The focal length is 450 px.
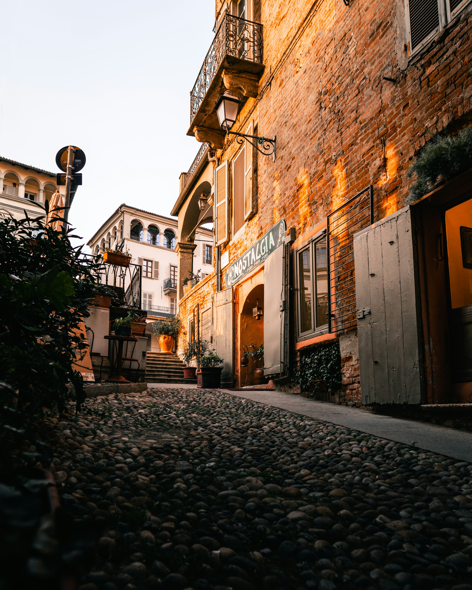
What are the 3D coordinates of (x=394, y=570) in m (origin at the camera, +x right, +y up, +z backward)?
(0.56, -0.98, -1.61)

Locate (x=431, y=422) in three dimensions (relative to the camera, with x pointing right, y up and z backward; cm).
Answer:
(186, -121, -429)

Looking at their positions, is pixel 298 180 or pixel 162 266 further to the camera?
pixel 162 266

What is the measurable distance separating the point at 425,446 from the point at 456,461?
343 mm

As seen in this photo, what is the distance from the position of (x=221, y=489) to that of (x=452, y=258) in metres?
4.04

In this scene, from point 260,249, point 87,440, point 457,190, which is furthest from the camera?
point 260,249

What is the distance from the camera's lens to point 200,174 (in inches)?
581

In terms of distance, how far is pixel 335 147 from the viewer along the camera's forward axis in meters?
6.53

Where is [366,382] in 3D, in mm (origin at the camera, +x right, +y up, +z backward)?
(1467, -982, -5070)

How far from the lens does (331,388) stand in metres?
5.98

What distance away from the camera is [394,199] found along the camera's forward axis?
5137mm

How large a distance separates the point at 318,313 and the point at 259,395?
4.93 ft

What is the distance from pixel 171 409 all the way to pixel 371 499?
3.07 metres

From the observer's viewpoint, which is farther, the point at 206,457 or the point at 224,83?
the point at 224,83

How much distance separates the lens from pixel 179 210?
17.4 metres

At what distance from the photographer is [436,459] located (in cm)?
297

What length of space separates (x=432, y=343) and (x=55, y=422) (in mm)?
3488

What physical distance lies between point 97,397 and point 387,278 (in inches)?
143

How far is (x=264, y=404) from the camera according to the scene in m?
5.55

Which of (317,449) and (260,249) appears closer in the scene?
(317,449)

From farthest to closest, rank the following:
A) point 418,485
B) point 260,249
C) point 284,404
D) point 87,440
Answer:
point 260,249
point 284,404
point 87,440
point 418,485

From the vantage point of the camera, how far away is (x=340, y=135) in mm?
6414

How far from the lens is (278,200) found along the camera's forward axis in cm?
849
